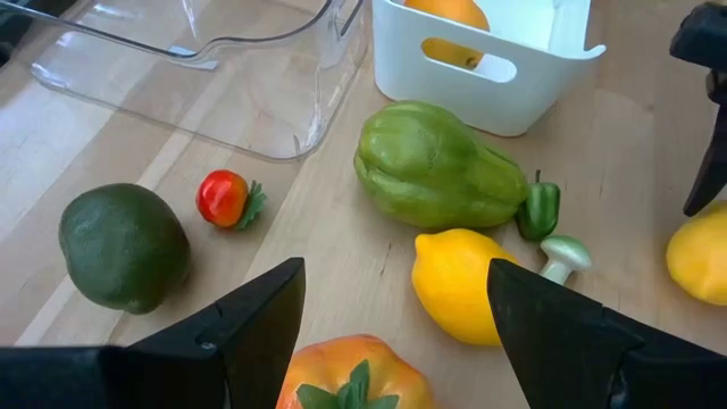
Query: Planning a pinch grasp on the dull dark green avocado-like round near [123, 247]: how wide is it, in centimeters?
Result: 6.6 cm wide.
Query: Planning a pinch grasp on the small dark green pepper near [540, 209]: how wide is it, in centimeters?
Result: 2.2 cm wide.
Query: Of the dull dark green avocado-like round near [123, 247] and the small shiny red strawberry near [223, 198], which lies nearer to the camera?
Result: That would be the dull dark green avocado-like round.
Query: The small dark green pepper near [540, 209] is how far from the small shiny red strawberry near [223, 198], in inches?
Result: About 7.2 in.
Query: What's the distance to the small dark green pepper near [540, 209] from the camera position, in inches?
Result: Somewhere near 8.6 in.
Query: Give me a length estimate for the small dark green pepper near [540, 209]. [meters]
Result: 0.037 m, roughly.
